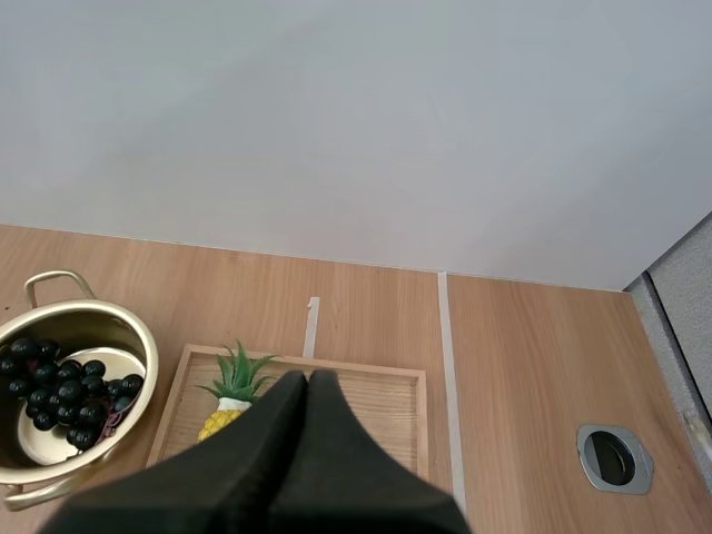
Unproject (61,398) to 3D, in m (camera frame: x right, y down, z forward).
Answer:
(-0.262, 0.113, 0.377)

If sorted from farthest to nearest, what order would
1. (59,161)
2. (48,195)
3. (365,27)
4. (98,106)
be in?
(48,195)
(59,161)
(98,106)
(365,27)

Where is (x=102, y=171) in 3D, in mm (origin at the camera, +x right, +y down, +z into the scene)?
(-277, -108, 463)

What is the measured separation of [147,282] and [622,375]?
58.6cm

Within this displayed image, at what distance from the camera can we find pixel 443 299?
0.553m

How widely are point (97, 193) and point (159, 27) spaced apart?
0.234m

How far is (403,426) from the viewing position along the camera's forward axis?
0.446 m

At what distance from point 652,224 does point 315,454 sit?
1.798ft

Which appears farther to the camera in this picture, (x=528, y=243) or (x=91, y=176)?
(x=528, y=243)

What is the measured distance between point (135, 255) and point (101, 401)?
20.6 centimetres

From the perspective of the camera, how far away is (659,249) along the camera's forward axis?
1.715 feet

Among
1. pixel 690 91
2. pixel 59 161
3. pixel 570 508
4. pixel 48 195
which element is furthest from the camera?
pixel 48 195

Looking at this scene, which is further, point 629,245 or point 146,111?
point 629,245

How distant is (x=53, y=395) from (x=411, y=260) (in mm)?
406

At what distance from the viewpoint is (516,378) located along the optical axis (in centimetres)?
50.0

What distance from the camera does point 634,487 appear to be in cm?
44.4

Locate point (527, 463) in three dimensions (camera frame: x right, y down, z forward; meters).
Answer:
(0.176, 0.201, 0.447)

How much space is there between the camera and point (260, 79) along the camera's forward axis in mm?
367

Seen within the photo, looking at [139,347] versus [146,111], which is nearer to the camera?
[146,111]

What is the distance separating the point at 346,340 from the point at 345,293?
0.216 ft

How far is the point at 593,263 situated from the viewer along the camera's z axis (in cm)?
54.7

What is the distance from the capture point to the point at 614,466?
0.455 meters

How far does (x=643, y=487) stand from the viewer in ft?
1.458
